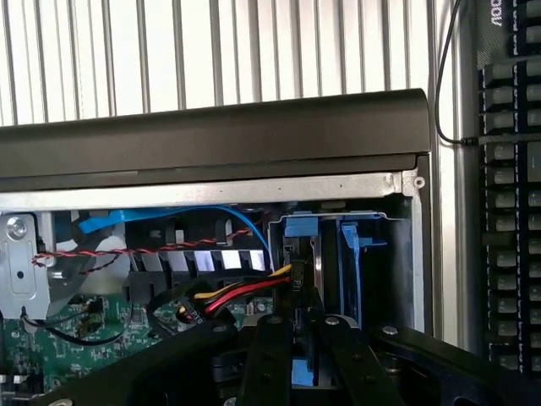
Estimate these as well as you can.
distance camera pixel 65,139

17.2 cm

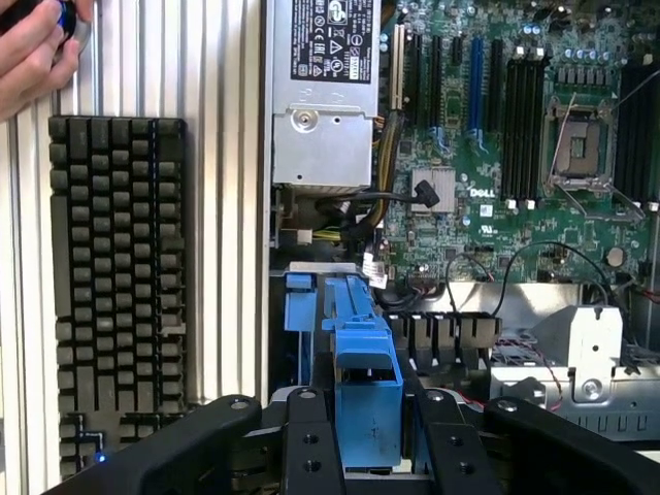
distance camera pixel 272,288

27.9 cm

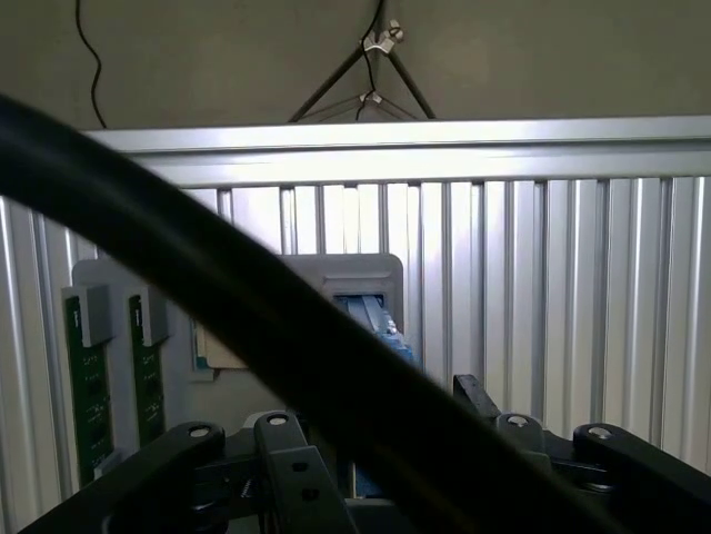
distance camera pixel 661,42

111.1 cm

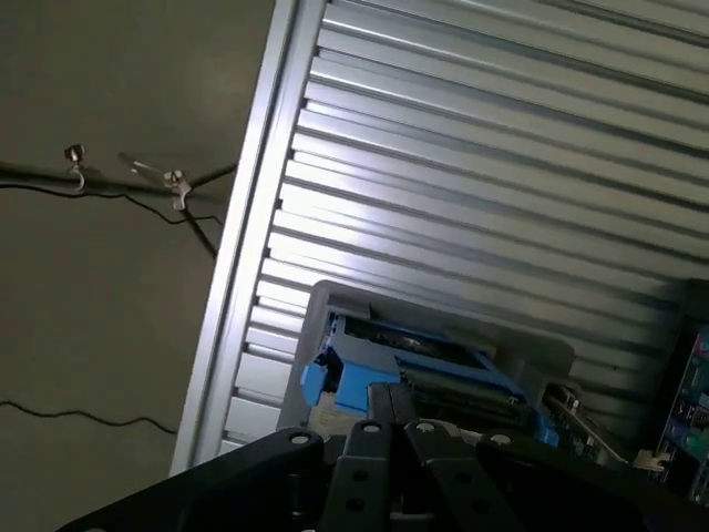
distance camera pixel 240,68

116.8 cm

